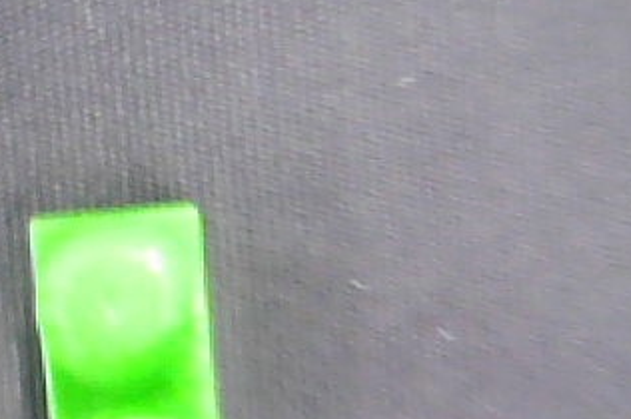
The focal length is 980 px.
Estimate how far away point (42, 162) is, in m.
0.202
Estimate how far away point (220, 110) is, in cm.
19.9
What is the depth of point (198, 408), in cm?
17.3
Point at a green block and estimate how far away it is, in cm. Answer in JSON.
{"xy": [122, 296], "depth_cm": 16.9}
